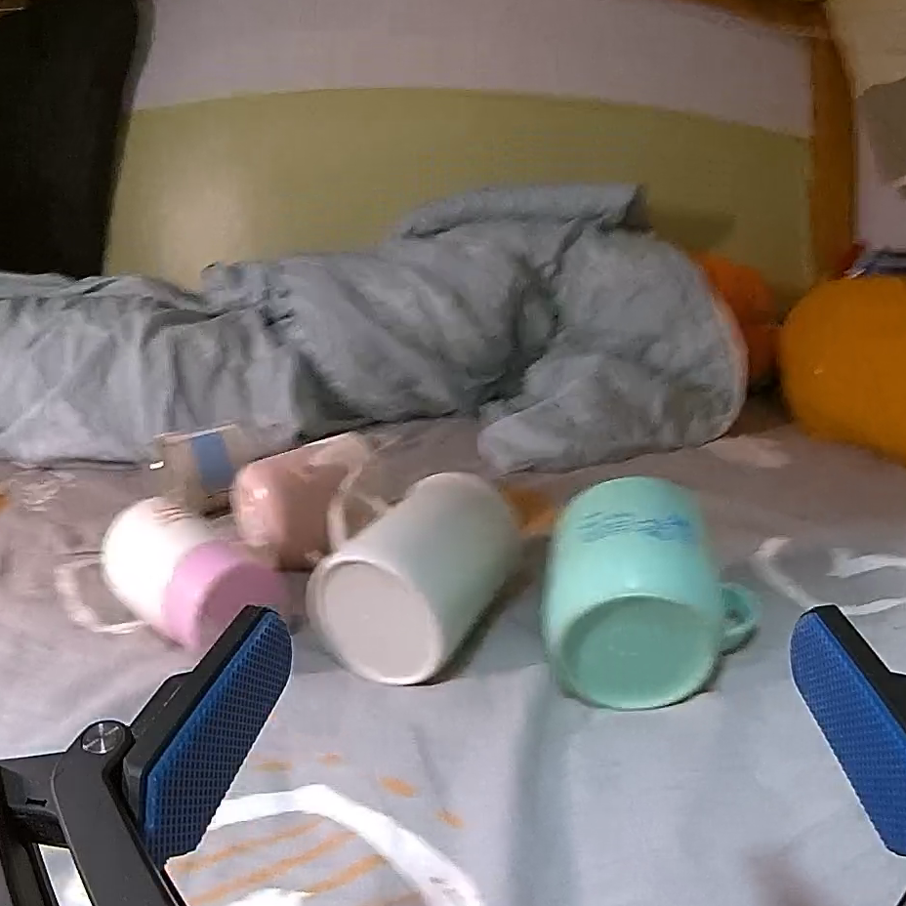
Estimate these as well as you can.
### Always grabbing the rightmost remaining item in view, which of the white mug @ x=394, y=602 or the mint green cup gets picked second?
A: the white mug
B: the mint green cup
A

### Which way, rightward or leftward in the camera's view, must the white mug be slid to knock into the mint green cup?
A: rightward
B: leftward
A

